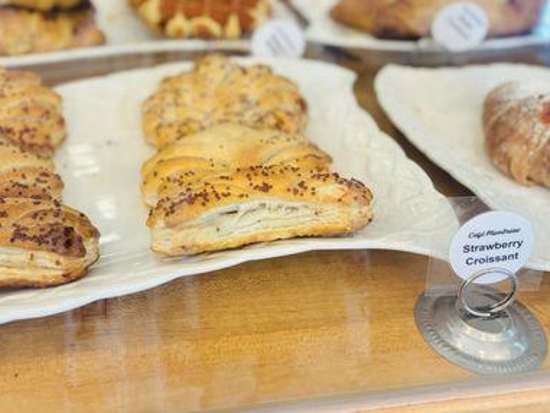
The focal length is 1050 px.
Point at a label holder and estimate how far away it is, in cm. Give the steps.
Position in the image: (481, 312)
Edges: (449, 200), (511, 373)
Size in pixels = sqrt((511 - 449)^2 + (373 - 200)^2) = 184 px
True size ≈ 8.8 cm
Distance = focal length * true size / size in pixels = 1050 * 8.8 / 184 = 50.2 cm
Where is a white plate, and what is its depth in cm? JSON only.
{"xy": [106, 6], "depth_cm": 80.1}
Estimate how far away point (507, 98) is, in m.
0.61
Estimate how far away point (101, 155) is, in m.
0.61
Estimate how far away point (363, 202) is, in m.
0.51
